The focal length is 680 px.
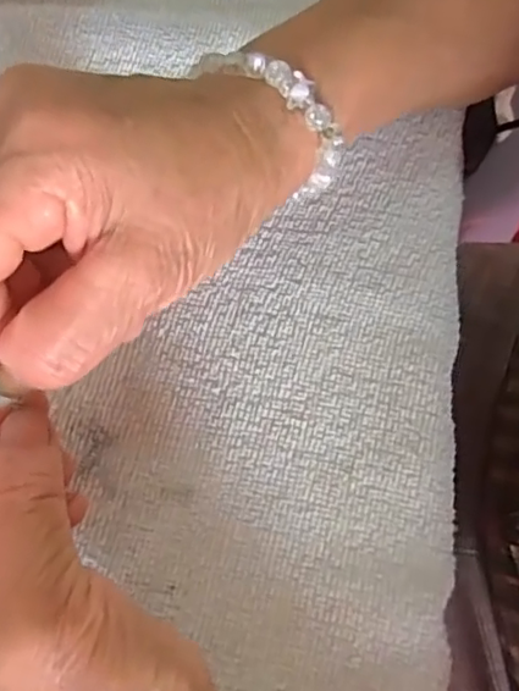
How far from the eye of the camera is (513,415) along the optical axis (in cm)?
39.9

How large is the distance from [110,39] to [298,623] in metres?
0.239

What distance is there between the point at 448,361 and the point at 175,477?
10.9 cm

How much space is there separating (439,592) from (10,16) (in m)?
0.281

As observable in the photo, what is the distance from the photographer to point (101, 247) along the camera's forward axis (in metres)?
0.167

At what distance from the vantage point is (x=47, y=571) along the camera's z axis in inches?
6.50

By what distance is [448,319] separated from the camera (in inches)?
10.43

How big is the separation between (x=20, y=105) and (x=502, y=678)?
1.279 feet

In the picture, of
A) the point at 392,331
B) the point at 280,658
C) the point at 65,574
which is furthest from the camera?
the point at 392,331

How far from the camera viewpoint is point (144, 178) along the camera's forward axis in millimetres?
161

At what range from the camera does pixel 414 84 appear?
22.9cm

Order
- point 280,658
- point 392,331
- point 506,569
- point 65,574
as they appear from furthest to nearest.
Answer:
point 506,569
point 392,331
point 280,658
point 65,574

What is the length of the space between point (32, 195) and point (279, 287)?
0.127 meters

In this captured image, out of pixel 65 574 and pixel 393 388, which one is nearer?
pixel 65 574

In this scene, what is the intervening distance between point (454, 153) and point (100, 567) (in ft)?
0.688

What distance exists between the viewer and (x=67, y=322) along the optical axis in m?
0.170

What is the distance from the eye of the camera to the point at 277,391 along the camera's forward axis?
0.842ft

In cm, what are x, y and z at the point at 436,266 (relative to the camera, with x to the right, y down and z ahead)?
(6.9, -3.2, 26.8)

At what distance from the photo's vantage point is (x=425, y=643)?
0.239 m

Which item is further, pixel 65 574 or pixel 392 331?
pixel 392 331

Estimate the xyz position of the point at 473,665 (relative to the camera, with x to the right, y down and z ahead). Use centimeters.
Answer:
(11.9, 17.6, 42.1)

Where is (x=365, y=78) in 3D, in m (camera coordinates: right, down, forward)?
(0.033, -0.084, 0.205)
